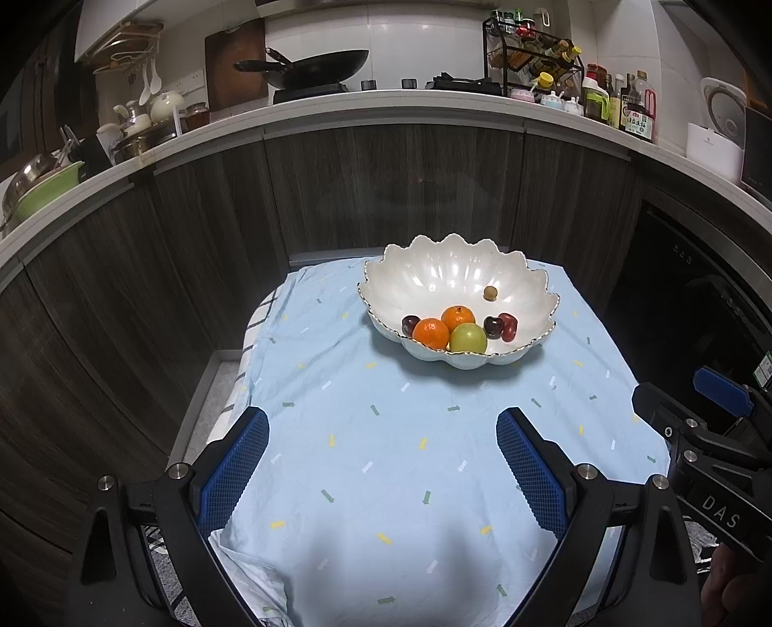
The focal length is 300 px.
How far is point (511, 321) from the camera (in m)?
0.392
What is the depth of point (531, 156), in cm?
54.7
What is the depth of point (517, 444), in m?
0.084
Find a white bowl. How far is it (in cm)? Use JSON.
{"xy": [427, 277], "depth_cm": 49.8}
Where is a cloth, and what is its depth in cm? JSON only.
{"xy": [384, 506], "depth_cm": 24.3}
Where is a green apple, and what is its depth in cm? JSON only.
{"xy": [467, 338], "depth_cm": 34.3}
